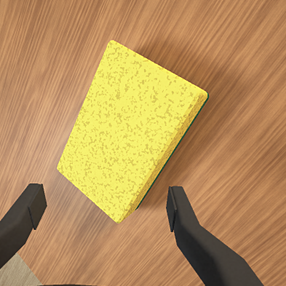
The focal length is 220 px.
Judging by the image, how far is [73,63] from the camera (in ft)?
0.662

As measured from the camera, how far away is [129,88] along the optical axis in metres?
0.146

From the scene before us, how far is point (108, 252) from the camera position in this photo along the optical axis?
8.21 inches

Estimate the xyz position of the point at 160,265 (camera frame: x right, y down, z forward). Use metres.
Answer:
(0.015, 0.104, 0.186)

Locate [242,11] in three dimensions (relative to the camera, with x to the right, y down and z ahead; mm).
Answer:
(61, -80, 144)

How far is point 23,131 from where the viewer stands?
24.0 cm

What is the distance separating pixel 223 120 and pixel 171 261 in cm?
12.0

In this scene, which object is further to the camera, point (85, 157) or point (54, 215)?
point (54, 215)

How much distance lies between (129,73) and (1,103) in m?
0.188

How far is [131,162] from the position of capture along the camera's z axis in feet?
0.495

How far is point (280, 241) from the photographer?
0.148m

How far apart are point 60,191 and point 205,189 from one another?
0.482 feet

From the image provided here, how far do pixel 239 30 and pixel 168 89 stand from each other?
0.196ft

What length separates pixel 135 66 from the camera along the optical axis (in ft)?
0.467

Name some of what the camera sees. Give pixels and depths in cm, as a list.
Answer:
- sponge (127, 129): 14.9 cm

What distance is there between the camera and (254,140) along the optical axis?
148mm

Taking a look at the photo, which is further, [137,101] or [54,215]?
[54,215]

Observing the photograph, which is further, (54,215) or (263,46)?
(54,215)
